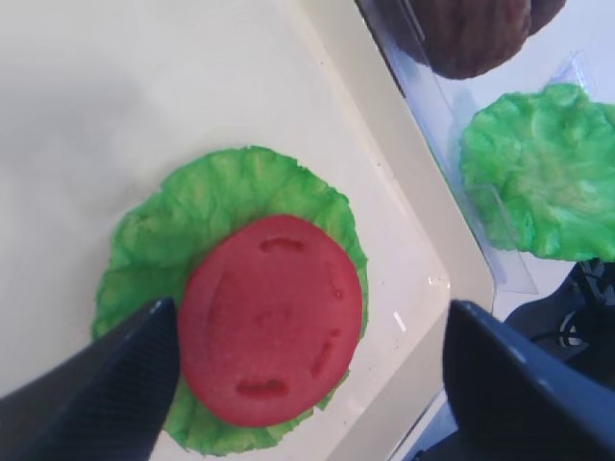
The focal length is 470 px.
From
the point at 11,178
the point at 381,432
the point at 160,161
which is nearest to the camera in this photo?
the point at 11,178

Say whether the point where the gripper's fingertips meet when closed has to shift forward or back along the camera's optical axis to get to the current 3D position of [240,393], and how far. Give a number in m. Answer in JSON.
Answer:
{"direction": "forward", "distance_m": 0.046}

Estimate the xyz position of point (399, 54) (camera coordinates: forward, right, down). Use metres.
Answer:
(0.253, 0.049, -0.083)

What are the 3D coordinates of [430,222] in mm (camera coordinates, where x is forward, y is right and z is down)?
(268, 69, 8)

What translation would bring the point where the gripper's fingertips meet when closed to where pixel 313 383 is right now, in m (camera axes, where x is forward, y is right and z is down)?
(0.060, 0.001, 0.039)

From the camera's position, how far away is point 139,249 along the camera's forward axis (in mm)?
174

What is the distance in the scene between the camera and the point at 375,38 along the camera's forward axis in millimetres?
223

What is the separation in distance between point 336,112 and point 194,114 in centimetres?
7.5

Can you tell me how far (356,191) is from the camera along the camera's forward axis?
247 millimetres

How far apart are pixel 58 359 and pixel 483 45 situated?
20.7cm

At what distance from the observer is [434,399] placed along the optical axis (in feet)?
0.841

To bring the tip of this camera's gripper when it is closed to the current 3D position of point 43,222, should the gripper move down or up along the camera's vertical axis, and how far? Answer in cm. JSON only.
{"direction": "up", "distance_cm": 2.3}

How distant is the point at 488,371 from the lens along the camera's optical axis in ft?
0.311

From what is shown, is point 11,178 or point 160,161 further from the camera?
point 160,161

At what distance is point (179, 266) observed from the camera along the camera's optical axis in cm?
18.1

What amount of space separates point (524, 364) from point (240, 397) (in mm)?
111

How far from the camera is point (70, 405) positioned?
72mm

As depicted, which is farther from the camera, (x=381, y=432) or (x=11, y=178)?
(x=381, y=432)

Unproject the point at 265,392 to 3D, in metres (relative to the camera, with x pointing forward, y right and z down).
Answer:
(0.172, -0.015, 0.067)

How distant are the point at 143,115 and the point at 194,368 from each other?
98 mm

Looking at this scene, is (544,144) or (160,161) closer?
(160,161)

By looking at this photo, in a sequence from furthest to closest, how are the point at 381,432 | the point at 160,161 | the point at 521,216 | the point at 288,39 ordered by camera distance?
the point at 521,216 → the point at 381,432 → the point at 288,39 → the point at 160,161

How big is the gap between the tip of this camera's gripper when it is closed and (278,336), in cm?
5.8

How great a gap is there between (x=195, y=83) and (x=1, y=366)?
0.125m

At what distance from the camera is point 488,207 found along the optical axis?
0.902 ft

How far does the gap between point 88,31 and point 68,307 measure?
100 mm

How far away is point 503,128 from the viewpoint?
267 mm
